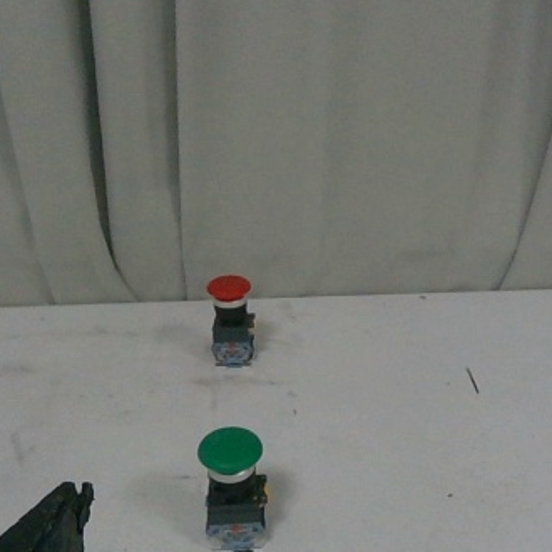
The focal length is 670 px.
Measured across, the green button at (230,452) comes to 3.8 cm.
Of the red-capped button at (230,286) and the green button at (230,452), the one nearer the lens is the green button.
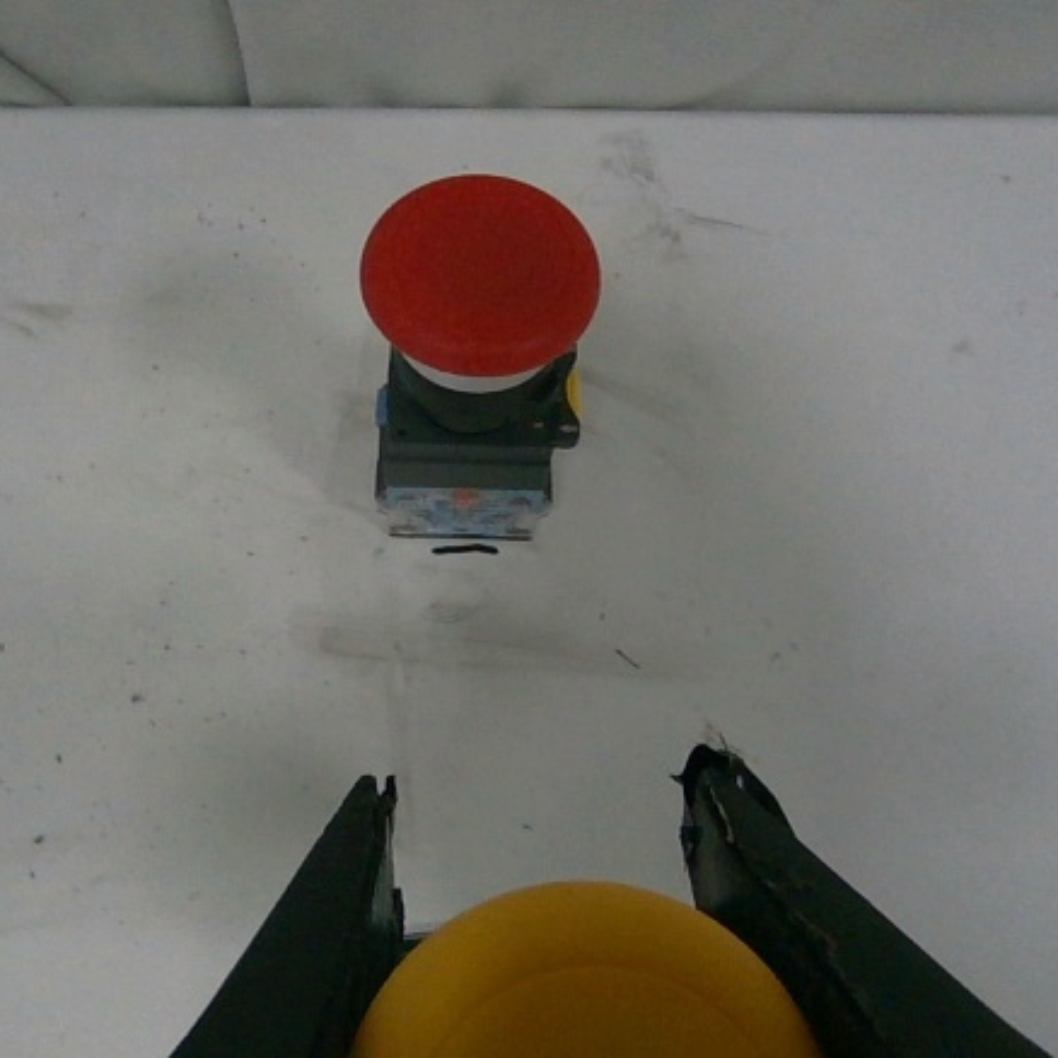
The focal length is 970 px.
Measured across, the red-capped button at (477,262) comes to 3.8 cm.
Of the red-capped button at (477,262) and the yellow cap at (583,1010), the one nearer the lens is the yellow cap.
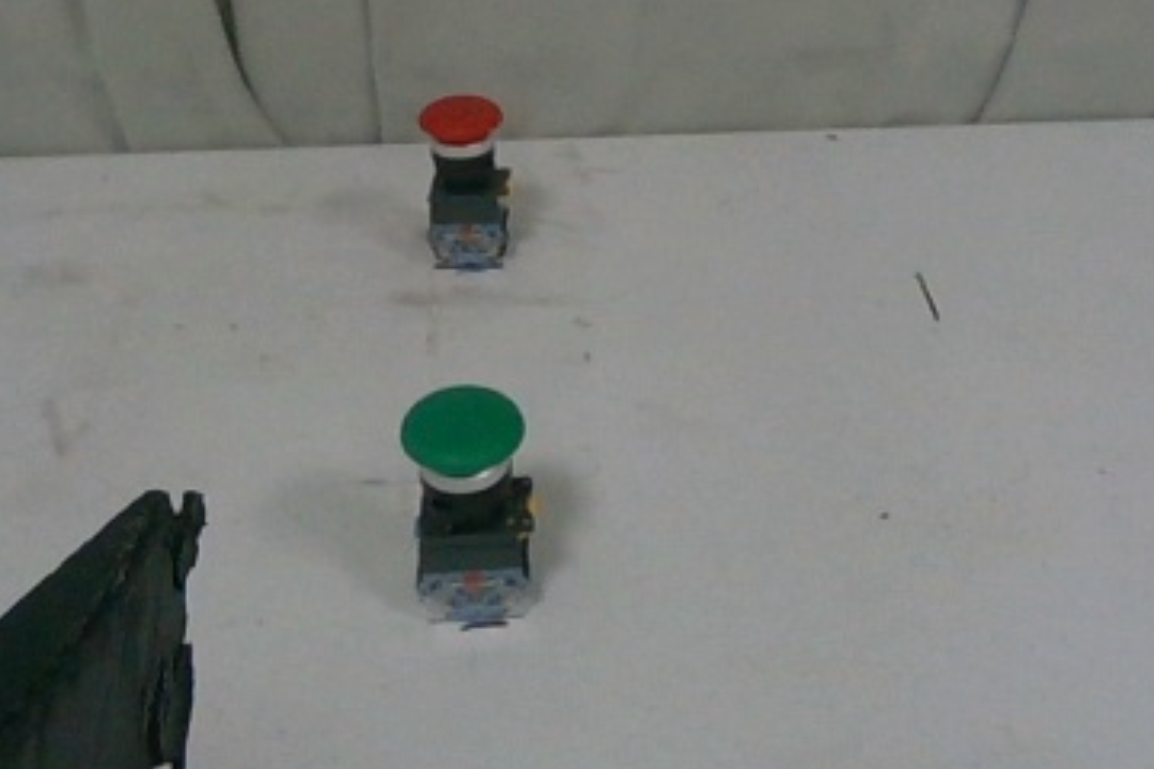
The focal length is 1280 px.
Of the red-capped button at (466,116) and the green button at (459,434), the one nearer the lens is the green button.
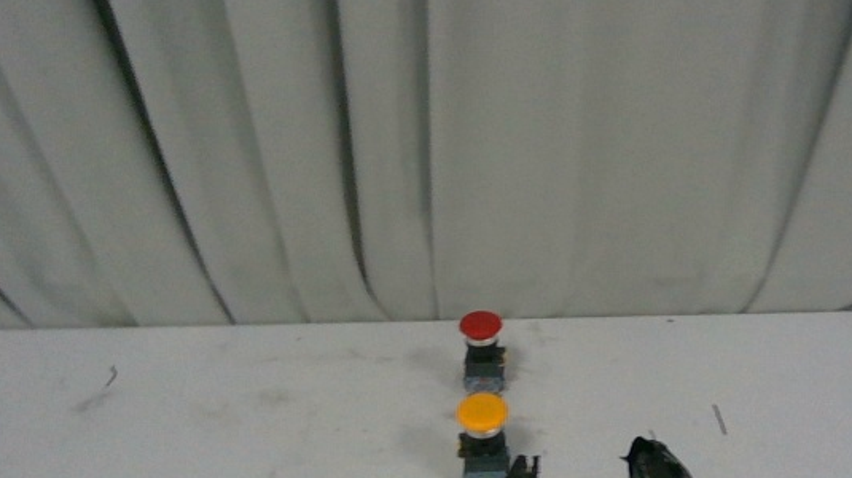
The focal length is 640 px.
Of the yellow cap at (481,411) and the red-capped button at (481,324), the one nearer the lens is the yellow cap.
